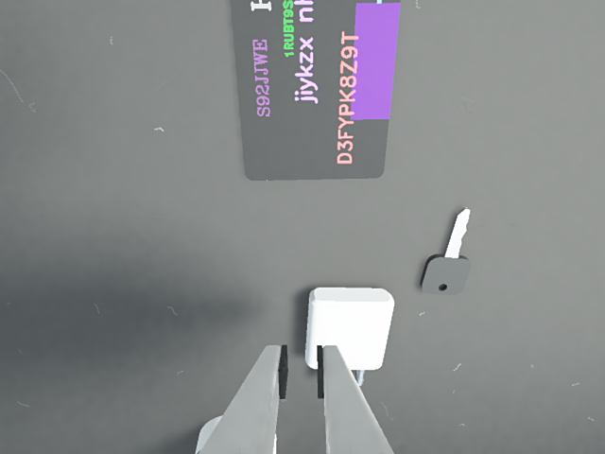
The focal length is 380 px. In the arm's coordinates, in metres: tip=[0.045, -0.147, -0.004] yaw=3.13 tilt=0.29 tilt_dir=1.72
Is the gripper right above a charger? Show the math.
Charger: pixel (350, 325)
Going straight down, the gripper lands at: (298, 282)
Gap right in the image ≈ 0.022 m
Gap up in the image ≈ -0.015 m
Image right, in the arm's axes = (cos(yaw), sin(yaw)) = (cos(3.13), sin(3.13)) = (-1.000, 0.012)
Image up, in the arm's axes = (-sin(yaw), cos(yaw)) = (-0.012, -1.000)
Move = gap right × image right + gap up × image up = 0.022 × (-1.000, 0.012) + (-0.015) × (-0.012, -1.000) = (-0.022, 0.015) m
Goal = tip + move = (0.045, -0.147) + (-0.022, 0.015) = (0.023, -0.132) m
Distance to move = √((-0.022)² + 0.015²) = 0.027 m
Lined up (within 0.02 m)? 0.027 ≥ 0.02, so no
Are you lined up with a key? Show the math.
Key: pixel (448, 263)
Going straight down, the gripper lands at: (298, 282)
Gap right in the image ≈ 0.067 m
Gap up in the image ≈ 0.009 m
Image right, in the arm's axes = (cos(yaw), sin(yaw)) = (cos(3.13), sin(3.13)) = (-1.000, 0.012)
Image up, in the arm's axes = (-sin(yaw), cos(yaw)) = (-0.012, -1.000)
Move = gap right × image right + gap up × image up = 0.067 × (-1.000, 0.012) + 0.009 × (-0.012, -1.000) = (-0.067, -0.008) m
Goal = tip + move = (0.045, -0.147) + (-0.067, -0.008) = (-0.022, -0.155) m
Distance to move = √((-0.067)² + (-0.008)²) = 0.067 m
Lined up (within 0.02 m)? 0.067 ≥ 0.02, so no
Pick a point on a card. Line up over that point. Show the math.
Card: pixel (315, 86)
Going straight down, the gripper lands at: (298, 282)
Gap right in the image ≈ 0.009 m
Gap up in the image ≈ 0.084 m
Image right, in the arm's axes = (cos(yaw), sin(yaw)) = (cos(3.13), sin(3.13)) = (-1.000, 0.012)
Image up, in the arm's axes = (-sin(yaw), cos(yaw)) = (-0.012, -1.000)
Move = gap right × image right + gap up × image up = 0.009 × (-1.000, 0.012) + 0.084 × (-0.012, -1.000) = (-0.010, -0.084) m
Goal = tip + move = (0.045, -0.147) + (-0.010, -0.084) = (0.035, -0.231) m
Distance to move = √((-0.010)² + (-0.084)²) = 0.085 m
Lined up already (within 0.02 m)? 0.085 ≥ 0.02, so no
